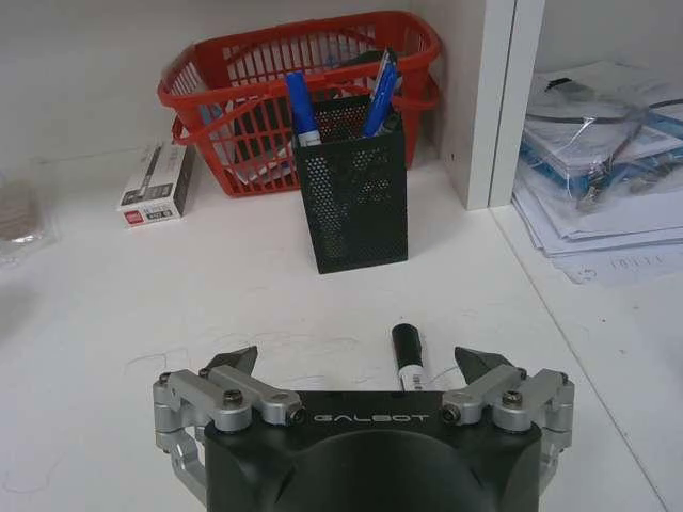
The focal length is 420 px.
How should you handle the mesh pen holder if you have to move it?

Keep it upright and grip gently.

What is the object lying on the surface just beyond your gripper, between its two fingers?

It is a marker pen with a black cap.

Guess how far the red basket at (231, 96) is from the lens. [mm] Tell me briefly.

It's roughly 336mm from the lens.

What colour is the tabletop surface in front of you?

White.

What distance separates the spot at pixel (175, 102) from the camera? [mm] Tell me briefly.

The spot at pixel (175, 102) sits about 344mm away.

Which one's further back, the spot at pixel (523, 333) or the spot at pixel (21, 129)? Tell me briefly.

The farther one is the spot at pixel (21, 129).

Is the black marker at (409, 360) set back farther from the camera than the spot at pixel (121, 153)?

No

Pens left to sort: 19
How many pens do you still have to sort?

I still have 19 pens left to sort.

